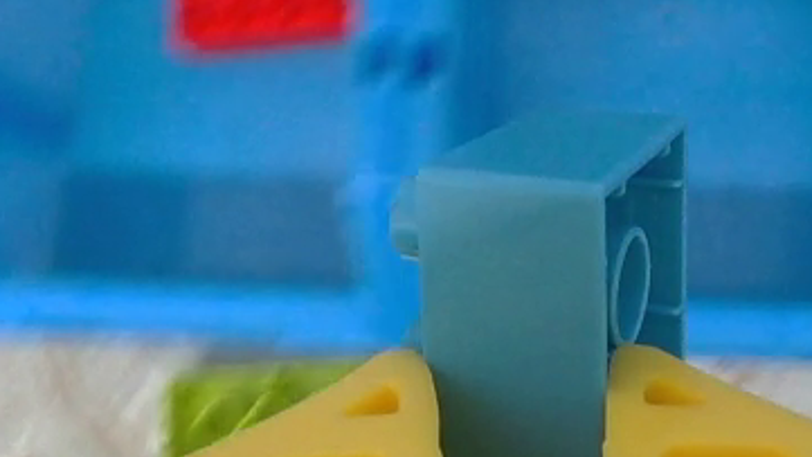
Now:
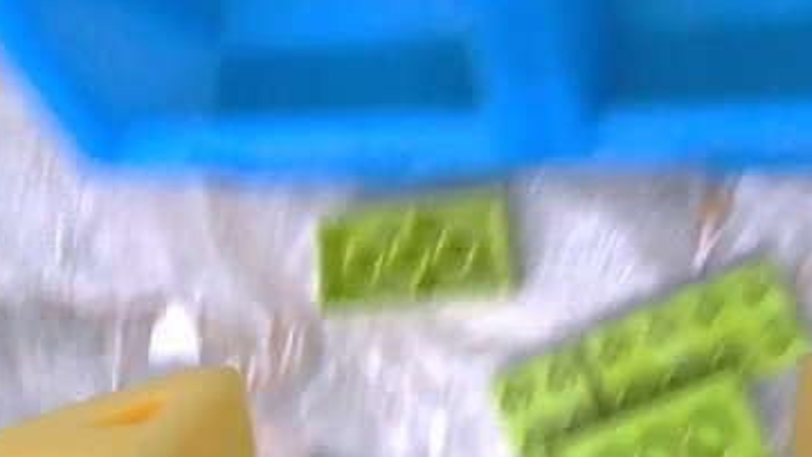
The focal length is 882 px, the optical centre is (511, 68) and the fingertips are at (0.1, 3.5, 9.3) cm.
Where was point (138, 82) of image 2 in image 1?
out of view
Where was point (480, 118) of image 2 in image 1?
[352, 302]
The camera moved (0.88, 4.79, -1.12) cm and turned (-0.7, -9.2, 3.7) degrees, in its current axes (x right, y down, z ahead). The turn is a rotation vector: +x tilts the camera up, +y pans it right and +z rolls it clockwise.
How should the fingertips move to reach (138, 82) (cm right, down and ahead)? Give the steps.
Match in image 1: out of view, so can't triangulate
Depth ≈ 29.3 cm
Right of the camera = (x − centre x) × depth ÷ focal length = (138 − 511) × 29.3 ÷ 882 = -12.4 cm
Down from the camera = (y − centre y) × depth ÷ focal length = (82 − 68) × 29.3 ÷ 882 = 0.5 cm
Offset = (right, down, depth) − fingertips = (-12.4, 0.5, 29.3) − (0.1, 3.5, 9.3) = (-12.5, -3.0, 20.0) cm
Would the fingertips close on that exact spot? no
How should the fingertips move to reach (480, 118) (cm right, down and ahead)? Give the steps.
Match in image 1: (352, 302)
Lens distortion: small
Corrected for the turn = (352, 302) rotated by (0.7, 9.2, -3.7) degrees = (510, 292)
Shift in y = 292 − 118 = 174 px
Pixels from centre = 292 − 68 = 224 px
Depth = (focal length × move down − pixels from centre × move ahead) ÷ shift = (882 × 4.79 − 224 × (-1.12)) ÷ 174 = (4224.78 − (-250.88)) ÷ 174 = 4475.66 ÷ 174 = 25.7 cm
Right of the camera = (x − centre x) × depth ÷ focal length = (480 − 511) × 25.7 ÷ 882 = -0.9 cm
Down from the camera = (y − centre y) × depth ÷ focal length = (118 − 68) × 25.7 ÷ 882 = 1.5 cm
Offset = (right, down, depth) − fingertips = (-0.9, 1.5, 25.7) − (0.1, 3.5, 9.3) = (-1.0, -2.0, 16.4) cm
Would the fingertips close on that exact spot? no
